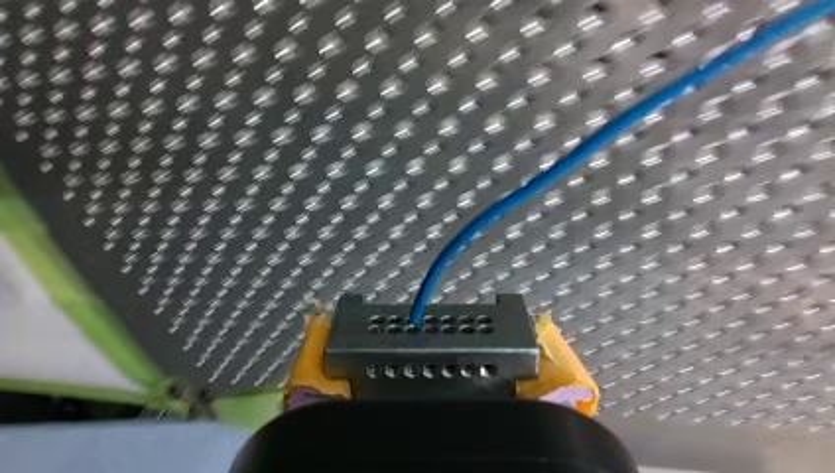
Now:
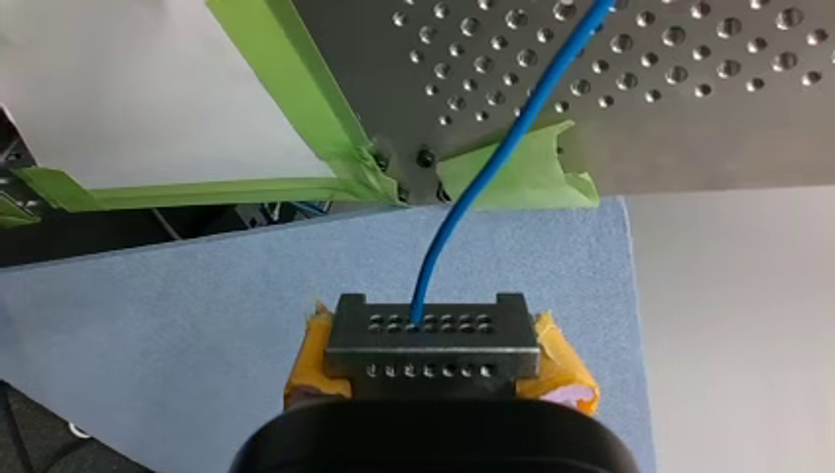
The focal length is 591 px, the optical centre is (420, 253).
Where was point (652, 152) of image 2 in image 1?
hidden
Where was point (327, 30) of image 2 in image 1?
[127, 326]
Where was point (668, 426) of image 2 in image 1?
out of view
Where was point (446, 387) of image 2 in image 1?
moved
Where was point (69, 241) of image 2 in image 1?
out of view
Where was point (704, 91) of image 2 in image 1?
hidden
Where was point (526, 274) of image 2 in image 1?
out of view
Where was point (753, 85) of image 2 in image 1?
hidden
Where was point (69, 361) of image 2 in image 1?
out of view
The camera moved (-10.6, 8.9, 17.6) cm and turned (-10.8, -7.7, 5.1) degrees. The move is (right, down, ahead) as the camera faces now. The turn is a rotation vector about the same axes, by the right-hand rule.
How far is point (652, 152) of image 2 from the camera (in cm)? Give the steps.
Match in image 1: hidden, so can't triangulate
Estimated depth: about 29.6 cm
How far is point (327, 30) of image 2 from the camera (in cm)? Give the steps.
Match in image 1: (127, 326)
Lens distortion: small
With the camera's turn undone = (127, 326) rotated by (10.8, 7.7, -5.1) degrees = (225, 234)
Disparity in y = 234 - 30 = 204 px
Pixels from centre = 234 - 253 = -19 px
Depth = (focal length * move down - pixels from centre * move ahead) / disparity = (591 * 8.9 - (-19) * 17.6) / 204 = (5259.9 - (-334.4)) / 204 = 5594.3 / 204 = 27.4 cm
